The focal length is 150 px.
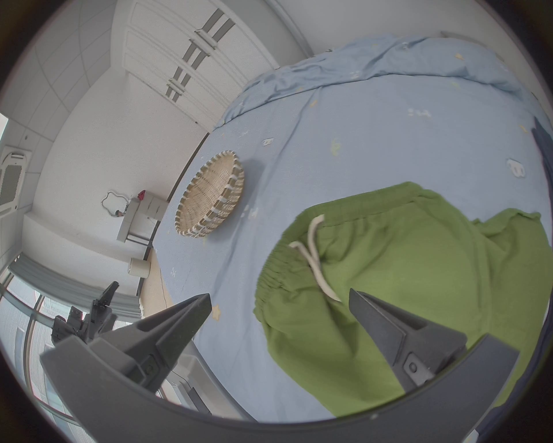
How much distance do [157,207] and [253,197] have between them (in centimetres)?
299.6

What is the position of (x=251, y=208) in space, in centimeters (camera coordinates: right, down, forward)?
(-5.5, -3.0, 33.7)

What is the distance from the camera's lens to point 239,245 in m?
0.321

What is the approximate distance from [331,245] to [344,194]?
3.95 inches

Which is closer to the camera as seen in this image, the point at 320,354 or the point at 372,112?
the point at 320,354

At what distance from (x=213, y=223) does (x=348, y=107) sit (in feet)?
1.433

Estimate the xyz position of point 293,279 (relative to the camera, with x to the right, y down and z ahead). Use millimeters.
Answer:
(20, 65, 160)

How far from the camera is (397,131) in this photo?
0.203 metres

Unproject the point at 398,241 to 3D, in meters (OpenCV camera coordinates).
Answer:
(0.134, 0.021, 0.134)

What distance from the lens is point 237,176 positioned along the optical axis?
13.11 inches

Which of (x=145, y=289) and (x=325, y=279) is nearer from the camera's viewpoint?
(x=325, y=279)

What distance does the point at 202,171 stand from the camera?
47.8 centimetres

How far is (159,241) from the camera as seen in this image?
75.5cm

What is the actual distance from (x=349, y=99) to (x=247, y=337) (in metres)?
0.590

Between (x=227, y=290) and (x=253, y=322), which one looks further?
(x=227, y=290)

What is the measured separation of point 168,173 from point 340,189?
3.322 meters

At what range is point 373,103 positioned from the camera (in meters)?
0.253

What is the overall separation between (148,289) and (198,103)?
314.4 cm

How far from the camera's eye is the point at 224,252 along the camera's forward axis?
0.342 metres

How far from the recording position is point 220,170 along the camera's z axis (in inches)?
18.89

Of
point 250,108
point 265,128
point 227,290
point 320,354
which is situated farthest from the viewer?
point 250,108

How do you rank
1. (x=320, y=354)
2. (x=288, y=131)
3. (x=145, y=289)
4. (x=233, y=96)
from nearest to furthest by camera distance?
(x=320, y=354)
(x=288, y=131)
(x=233, y=96)
(x=145, y=289)

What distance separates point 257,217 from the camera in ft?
1.042
